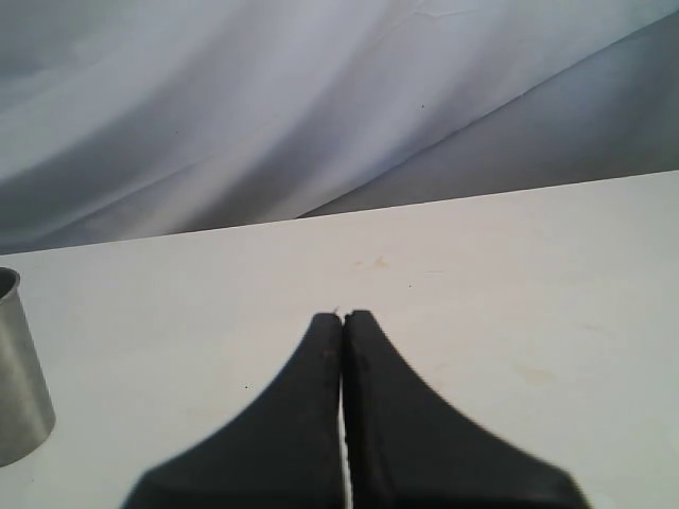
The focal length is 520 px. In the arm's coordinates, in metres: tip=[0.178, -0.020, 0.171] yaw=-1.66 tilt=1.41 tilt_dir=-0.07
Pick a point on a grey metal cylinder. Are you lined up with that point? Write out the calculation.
Grey metal cylinder: pixel (16, 371)
Going straight down, the gripper lands: below the picture
Gap right in the picture ≈ -0.226 m
Gap up in the picture ≈ 0.165 m
Picture right, in the arm's axes = (cos(yaw), sin(yaw)) = (cos(-1.66), sin(-1.66)) = (-0.089, -0.996)
Picture up, in the arm's axes = (-sin(yaw), cos(yaw)) = (0.996, -0.089)
Move = gap right × picture right + gap up × picture up = -0.226 × (-0.089, -0.996) + 0.165 × (0.996, -0.089) = (0.184, 0.210) m
Goal = tip + move = (0.178, -0.020) + (0.184, 0.210) = (0.362, 0.190) m
Length of the move = √(0.184² + 0.210²) = 0.279 m
Lined up (within 0.02 m)? 0.279 ≥ 0.02, so no
